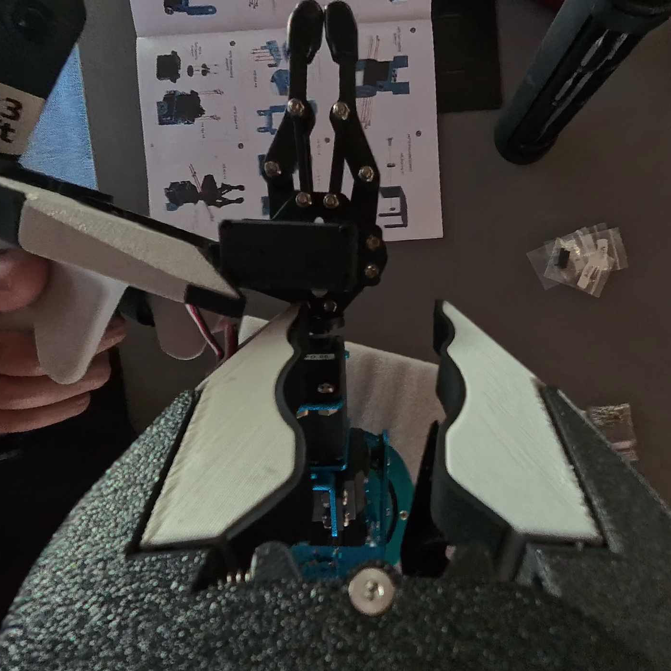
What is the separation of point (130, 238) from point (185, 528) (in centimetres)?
8.6

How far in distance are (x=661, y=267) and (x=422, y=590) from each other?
437 millimetres

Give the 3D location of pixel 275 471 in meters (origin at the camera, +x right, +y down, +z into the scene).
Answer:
(-0.010, 0.026, 0.074)

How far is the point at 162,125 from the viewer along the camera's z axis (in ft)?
1.32

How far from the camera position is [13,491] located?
1.003 feet

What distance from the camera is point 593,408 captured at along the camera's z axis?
34.8 centimetres

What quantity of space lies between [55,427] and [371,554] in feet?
0.96

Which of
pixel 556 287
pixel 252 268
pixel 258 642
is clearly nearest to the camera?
pixel 258 642

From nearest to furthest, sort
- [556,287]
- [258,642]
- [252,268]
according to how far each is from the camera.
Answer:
[258,642] < [252,268] < [556,287]

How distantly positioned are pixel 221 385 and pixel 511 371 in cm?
7.2

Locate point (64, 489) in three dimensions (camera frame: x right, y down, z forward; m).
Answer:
(-0.218, 0.128, 0.341)

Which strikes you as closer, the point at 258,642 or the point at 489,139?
the point at 258,642

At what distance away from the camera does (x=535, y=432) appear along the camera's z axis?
75 millimetres

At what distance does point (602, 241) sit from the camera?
348mm

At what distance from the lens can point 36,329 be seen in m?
0.14

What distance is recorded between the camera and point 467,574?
2.10 inches

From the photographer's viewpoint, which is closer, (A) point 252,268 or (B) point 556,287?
(A) point 252,268

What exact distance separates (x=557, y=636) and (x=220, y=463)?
60 mm

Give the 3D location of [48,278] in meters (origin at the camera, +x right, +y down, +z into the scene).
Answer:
(-0.092, -0.018, 0.139)

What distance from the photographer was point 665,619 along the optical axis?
46 millimetres

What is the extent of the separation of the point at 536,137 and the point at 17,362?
383 millimetres

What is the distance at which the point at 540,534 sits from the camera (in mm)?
58
